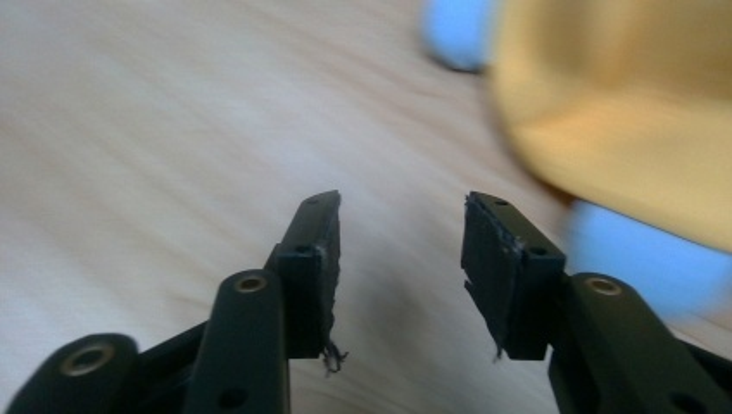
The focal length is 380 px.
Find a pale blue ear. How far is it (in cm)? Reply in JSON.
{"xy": [458, 19], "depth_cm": 16.5}
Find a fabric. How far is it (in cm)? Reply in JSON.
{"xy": [612, 85], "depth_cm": 14.1}
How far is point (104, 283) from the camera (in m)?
0.12
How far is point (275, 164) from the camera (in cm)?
14.8
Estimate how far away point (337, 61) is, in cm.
17.8
